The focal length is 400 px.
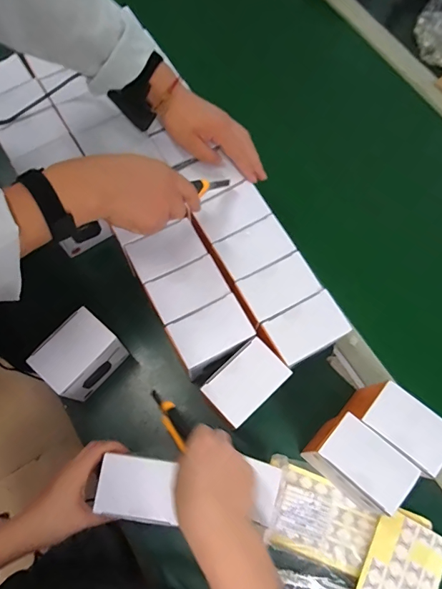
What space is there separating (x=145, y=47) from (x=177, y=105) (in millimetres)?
79

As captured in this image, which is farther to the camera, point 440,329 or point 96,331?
point 440,329

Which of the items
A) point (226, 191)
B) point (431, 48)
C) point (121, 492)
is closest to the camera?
point (121, 492)

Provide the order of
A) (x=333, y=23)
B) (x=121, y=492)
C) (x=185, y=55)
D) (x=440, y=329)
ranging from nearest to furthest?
(x=121, y=492) < (x=333, y=23) < (x=440, y=329) < (x=185, y=55)

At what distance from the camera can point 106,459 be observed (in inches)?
17.71

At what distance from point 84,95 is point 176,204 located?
317mm

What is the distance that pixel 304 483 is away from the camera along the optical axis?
0.553 m

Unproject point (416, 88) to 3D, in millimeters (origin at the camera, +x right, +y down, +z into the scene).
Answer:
(383, -405, 820)

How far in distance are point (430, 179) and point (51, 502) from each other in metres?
1.158

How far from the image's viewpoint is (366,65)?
3.322ft

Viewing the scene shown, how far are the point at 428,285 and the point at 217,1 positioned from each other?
1.292m

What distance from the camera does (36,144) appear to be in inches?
24.17

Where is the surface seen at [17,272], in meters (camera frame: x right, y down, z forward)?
(-0.182, -0.019, 0.348)

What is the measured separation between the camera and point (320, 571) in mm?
509

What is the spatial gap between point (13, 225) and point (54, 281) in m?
0.376

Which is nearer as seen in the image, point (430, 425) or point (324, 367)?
point (430, 425)

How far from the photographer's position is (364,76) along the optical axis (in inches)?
40.45

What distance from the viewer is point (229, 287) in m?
0.530

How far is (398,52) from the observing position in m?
0.854

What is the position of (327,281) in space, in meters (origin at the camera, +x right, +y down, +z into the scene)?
(0.334, -0.041, 1.282)

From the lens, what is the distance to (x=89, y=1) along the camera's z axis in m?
0.463

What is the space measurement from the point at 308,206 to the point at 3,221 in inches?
40.27

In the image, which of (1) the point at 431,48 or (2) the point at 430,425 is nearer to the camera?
(2) the point at 430,425
